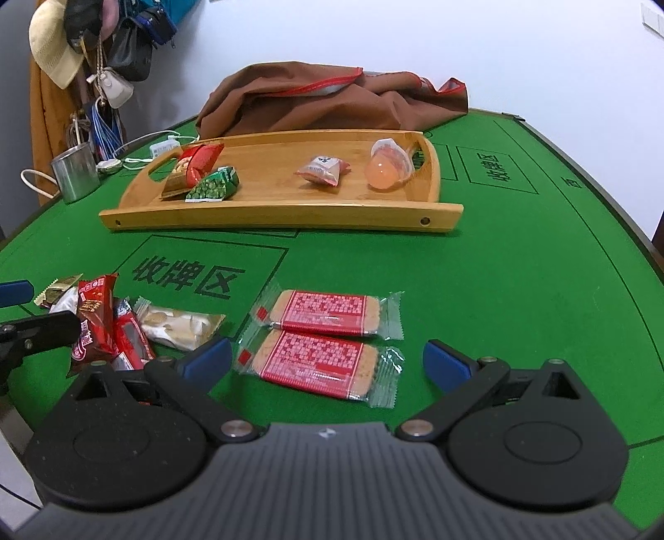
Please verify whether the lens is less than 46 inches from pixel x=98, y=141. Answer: yep
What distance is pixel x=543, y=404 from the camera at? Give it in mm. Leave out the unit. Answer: 55
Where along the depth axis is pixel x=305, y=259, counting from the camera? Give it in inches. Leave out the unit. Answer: 9.3
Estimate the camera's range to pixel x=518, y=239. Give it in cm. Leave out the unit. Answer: 24.4
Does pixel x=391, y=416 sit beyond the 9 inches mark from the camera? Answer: nope
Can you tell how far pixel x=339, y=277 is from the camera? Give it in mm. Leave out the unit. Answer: 219
